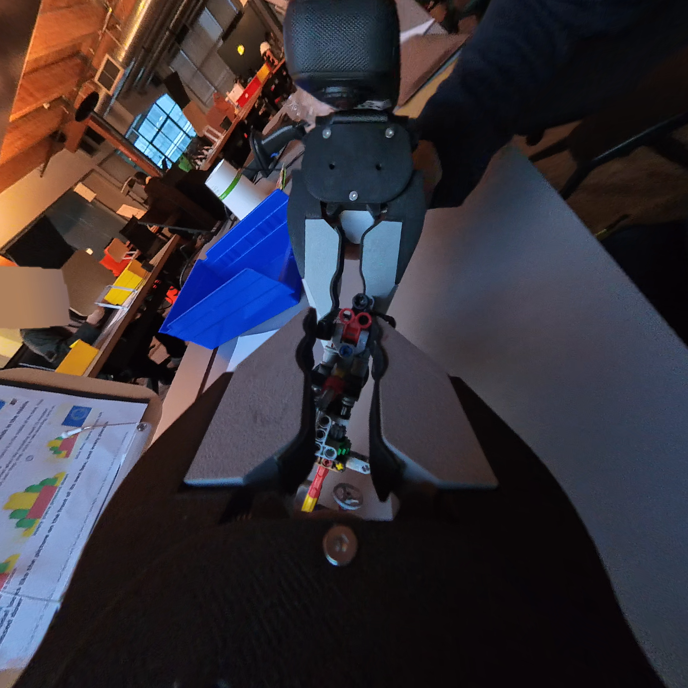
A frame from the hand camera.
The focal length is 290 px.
**Estimate the distance between the camera and the grey worktop at <521, 297>.
[a] 0.085 m
[b] 0.393 m
[c] 0.236 m
[d] 0.142 m**
[c] 0.236 m

**Give me the depth of the surface at <441, 393>.
[a] 0.019 m
[b] 0.087 m
[c] 0.040 m**
[b] 0.087 m

**What's the distance to the surface at <459, 74> from the camera position?
[a] 0.129 m
[b] 0.473 m
[c] 0.247 m
[d] 0.068 m**
[c] 0.247 m

